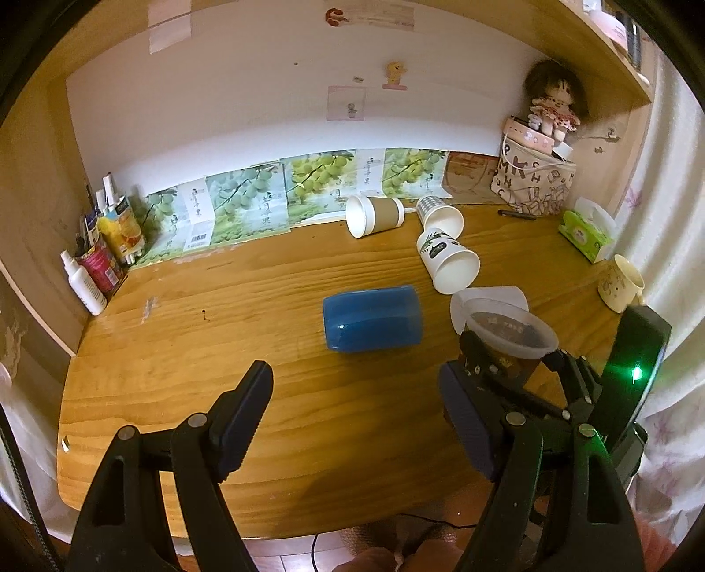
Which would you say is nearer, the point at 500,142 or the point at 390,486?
the point at 390,486

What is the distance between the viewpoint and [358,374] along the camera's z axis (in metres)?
0.283

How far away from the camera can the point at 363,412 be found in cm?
25.4

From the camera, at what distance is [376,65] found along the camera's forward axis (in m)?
0.358

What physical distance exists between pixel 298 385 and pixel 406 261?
244mm

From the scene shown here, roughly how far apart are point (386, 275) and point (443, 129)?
0.373 metres

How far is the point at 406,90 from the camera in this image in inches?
16.02

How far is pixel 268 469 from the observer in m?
0.209

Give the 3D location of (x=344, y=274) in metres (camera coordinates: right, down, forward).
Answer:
(-0.013, -0.028, 0.388)

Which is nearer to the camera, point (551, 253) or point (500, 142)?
point (551, 253)

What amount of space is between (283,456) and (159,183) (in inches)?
20.30

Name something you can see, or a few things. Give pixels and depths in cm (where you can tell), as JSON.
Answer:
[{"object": "brown-sleeved paper cup", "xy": [374, 216], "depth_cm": 40.9}, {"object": "green tissue pack", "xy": [585, 233]}, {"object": "blue cup", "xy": [372, 318], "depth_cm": 26.9}, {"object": "white cup", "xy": [488, 299]}, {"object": "cream mug", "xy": [618, 284]}, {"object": "leaf-print paper cup", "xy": [447, 260], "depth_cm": 32.8}]

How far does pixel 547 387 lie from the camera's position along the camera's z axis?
0.857ft

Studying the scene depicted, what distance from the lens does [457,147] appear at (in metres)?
0.523

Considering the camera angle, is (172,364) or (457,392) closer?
(457,392)

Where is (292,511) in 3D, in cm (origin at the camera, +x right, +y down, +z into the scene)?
(-5.5, 19.7, 18.2)

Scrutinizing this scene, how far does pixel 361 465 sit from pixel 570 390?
195mm

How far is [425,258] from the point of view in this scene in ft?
1.201
